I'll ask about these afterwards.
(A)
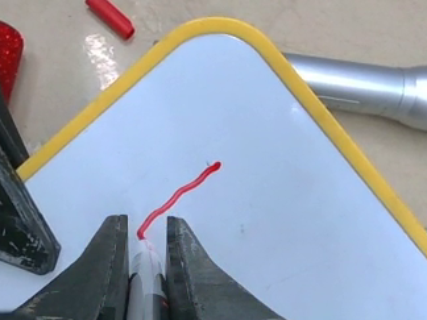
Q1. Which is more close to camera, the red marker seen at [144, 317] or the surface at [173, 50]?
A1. the red marker seen at [144, 317]

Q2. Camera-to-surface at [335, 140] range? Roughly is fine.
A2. 7 inches

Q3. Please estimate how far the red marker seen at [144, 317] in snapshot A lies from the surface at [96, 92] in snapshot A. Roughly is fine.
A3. 11 inches

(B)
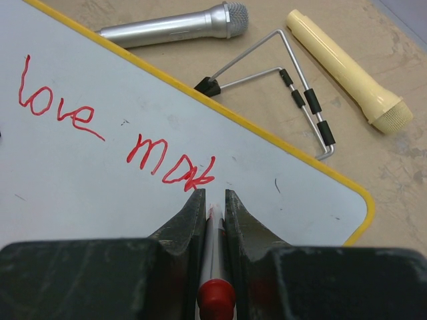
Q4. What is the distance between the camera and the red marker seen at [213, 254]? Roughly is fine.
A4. 4 inches

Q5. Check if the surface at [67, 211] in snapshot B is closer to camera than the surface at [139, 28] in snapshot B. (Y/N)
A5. Y

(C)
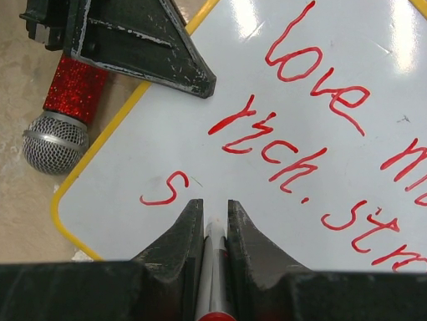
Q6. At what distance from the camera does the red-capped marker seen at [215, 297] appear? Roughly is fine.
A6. 3 inches

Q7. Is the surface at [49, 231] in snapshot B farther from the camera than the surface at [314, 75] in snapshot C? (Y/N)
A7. Y

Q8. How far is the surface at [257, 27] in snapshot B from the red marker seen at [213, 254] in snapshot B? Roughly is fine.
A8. 16 inches

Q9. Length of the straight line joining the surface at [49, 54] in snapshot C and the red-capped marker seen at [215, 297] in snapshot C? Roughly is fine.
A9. 12 inches

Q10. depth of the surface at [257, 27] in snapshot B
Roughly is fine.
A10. 16 inches

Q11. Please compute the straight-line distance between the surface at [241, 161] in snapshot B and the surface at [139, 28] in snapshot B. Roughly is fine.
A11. 11 inches

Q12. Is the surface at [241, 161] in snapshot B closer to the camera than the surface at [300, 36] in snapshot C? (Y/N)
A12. N

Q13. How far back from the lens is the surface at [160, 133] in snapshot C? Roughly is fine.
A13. 8 inches

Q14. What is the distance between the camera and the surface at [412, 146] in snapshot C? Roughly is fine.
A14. 7 inches

